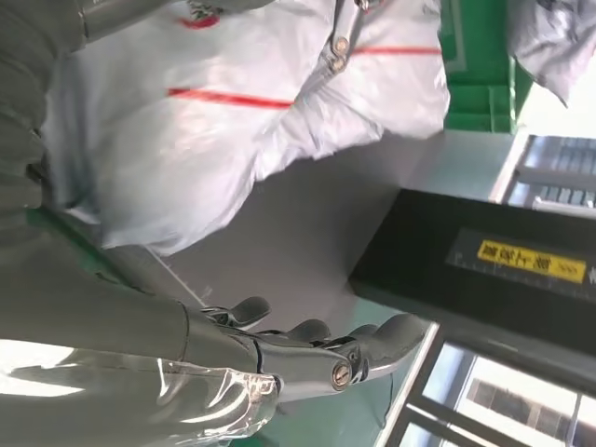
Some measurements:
Question: which of the surface at (x=90, y=236) and the surface at (x=489, y=108) does the camera see from farther away
Answer: the surface at (x=489, y=108)

Question: Give the depth of the surface at (x=101, y=259) relative to the camera. [mm] Roughly is fine. Write numbers in words.
Answer: two hundred twenty-six millimetres

Question: Compare the depth of the surface at (x=424, y=223) and the surface at (x=562, y=355). Which is farther?
Answer: the surface at (x=424, y=223)

Question: Is the surface at (x=430, y=254) less than 950 millimetres out from the lens?
Answer: yes

